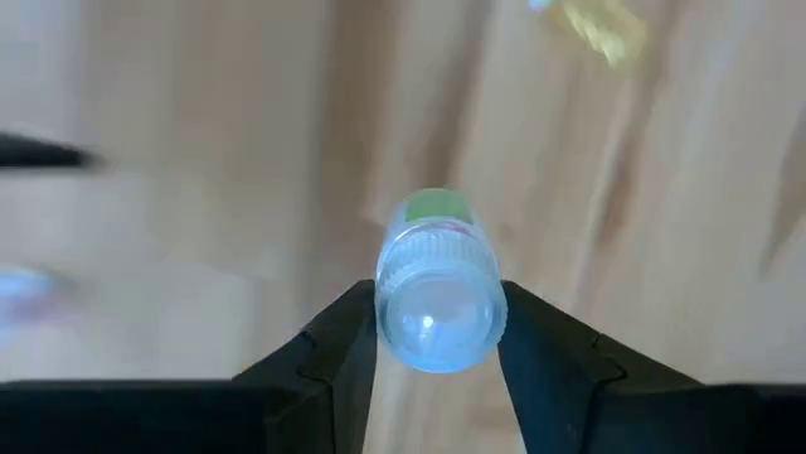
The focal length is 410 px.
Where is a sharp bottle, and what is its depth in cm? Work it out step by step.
Position in the image: (437, 286)
Endpoints: (375, 281), (500, 281)
Apparent size = 500 - 375 = 125 px
True size ~ 2.8 cm
Distance = focal length * true size / apparent size = 410 * 2.8 / 125 = 9.2 cm
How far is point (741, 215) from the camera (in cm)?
23.7
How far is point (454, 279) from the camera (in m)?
0.087
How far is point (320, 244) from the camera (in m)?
0.243
